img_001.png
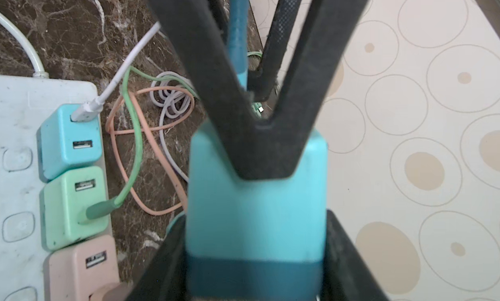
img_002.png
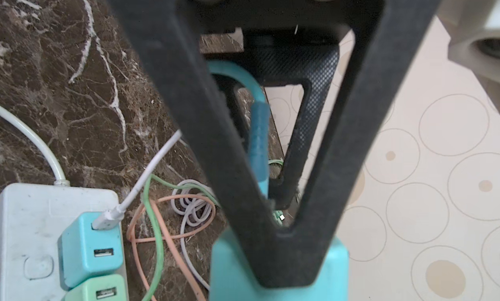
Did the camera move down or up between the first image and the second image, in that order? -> Up
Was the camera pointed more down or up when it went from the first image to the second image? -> Up
